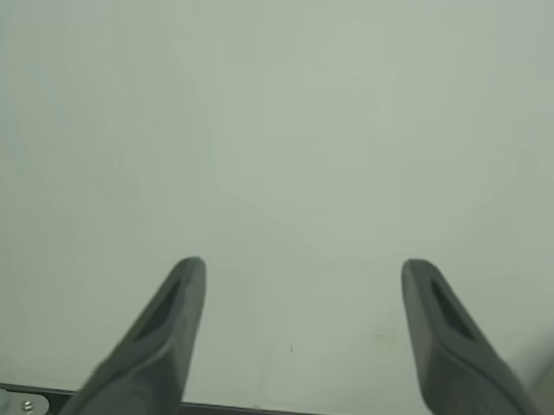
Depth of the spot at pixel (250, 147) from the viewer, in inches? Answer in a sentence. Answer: Looking through the camera, the spot at pixel (250, 147) is about 22 inches away.
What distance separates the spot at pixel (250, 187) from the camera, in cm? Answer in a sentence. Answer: The spot at pixel (250, 187) lies at roughly 57 centimeters from the camera.
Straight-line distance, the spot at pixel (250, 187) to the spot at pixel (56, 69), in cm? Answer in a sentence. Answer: The vector from the spot at pixel (250, 187) to the spot at pixel (56, 69) has a length of 23 centimeters.
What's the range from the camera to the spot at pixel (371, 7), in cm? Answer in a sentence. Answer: The range from the camera to the spot at pixel (371, 7) is 51 centimeters.
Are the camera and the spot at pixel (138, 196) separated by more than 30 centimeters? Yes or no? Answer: yes
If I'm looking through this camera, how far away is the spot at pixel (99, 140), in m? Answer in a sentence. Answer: Seen from the camera, the spot at pixel (99, 140) lies at a depth of 0.54 meters.
